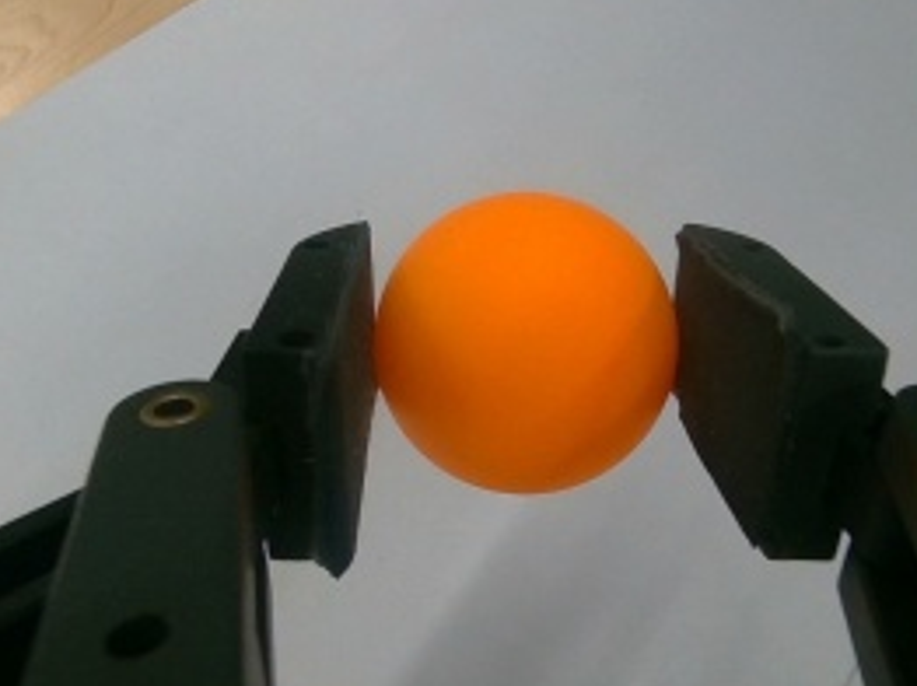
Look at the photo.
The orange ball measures 4 centimetres across.
